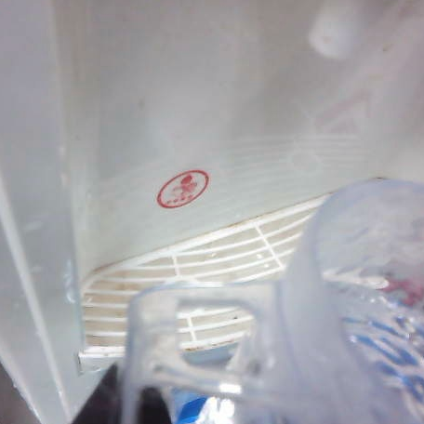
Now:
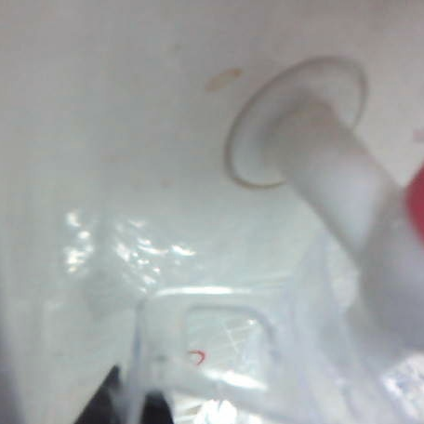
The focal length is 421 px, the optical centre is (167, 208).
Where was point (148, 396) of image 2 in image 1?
on the gripper
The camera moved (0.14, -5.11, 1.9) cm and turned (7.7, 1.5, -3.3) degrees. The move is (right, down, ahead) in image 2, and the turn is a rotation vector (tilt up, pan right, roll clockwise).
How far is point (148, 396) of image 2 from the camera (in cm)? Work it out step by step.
Match in image 1: it moves with the camera, so can't triangulate
Estimated depth: about 8.5 cm
